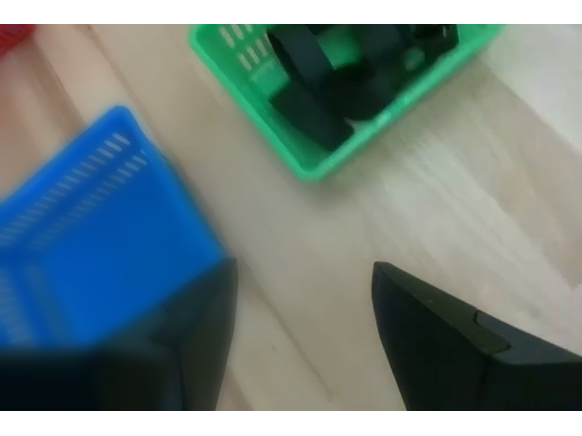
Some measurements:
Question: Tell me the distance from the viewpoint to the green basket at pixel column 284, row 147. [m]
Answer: Close to 0.177 m.

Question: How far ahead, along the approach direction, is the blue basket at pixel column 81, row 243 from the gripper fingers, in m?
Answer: 0.144 m ahead.

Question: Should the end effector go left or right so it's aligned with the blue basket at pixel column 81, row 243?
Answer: left

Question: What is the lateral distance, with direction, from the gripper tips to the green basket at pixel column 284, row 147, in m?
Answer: Looks like 0.005 m to the left.

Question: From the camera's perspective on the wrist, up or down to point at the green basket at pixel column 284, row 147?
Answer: Up, toward the green basket at pixel column 284, row 147.

